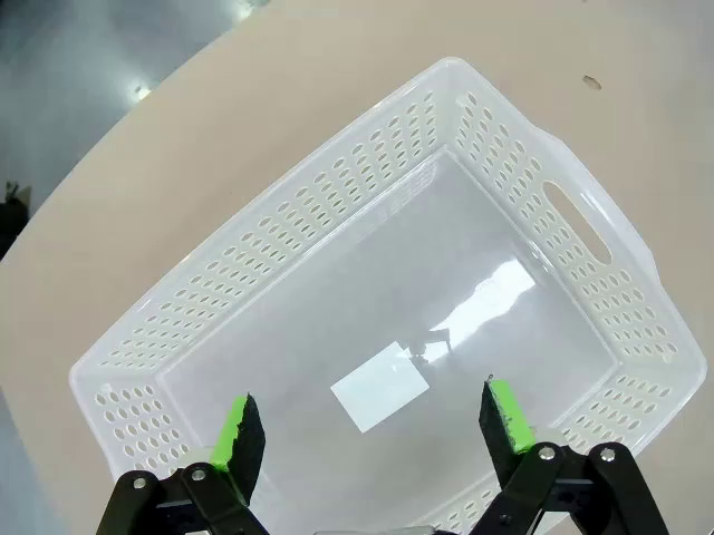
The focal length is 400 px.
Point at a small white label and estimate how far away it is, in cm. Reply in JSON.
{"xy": [387, 381], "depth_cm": 24.0}
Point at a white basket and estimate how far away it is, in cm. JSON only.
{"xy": [442, 169], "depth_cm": 25.2}
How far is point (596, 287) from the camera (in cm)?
20.5
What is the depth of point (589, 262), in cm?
19.7
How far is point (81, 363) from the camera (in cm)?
19.3
